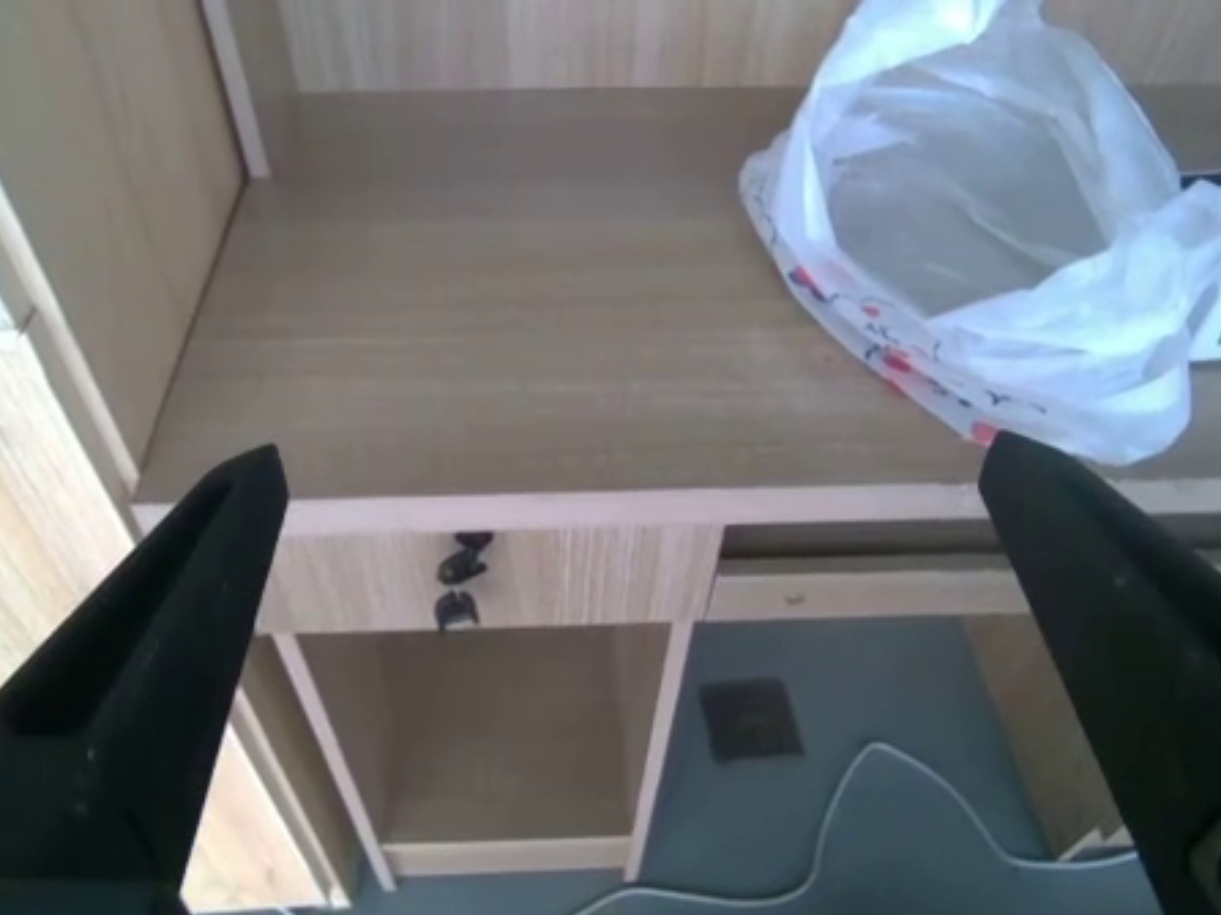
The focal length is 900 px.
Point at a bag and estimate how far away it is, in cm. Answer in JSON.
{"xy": [998, 249], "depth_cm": 60.1}
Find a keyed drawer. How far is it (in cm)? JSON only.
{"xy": [621, 574], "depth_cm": 54.4}
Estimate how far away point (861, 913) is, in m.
1.00
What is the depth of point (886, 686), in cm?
114.4
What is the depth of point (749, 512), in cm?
47.8
